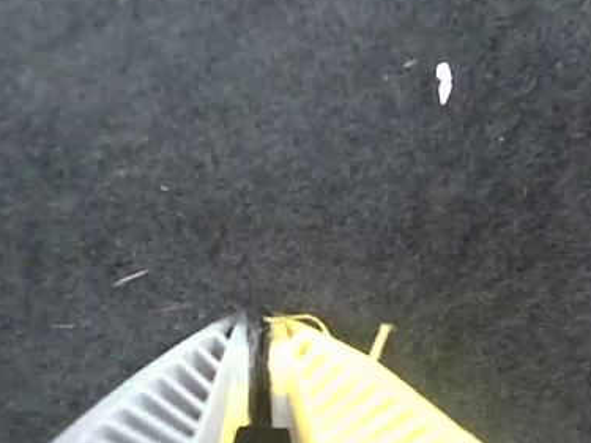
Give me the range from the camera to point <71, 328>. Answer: 14.8 centimeters.
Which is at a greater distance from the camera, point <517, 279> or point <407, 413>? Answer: Point <517, 279>.
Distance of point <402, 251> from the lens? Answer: 14.5 centimeters.
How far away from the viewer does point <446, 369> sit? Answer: 15.3 centimeters.
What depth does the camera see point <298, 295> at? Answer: 14.7 centimeters.
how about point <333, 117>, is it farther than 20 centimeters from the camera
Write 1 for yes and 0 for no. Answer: 0
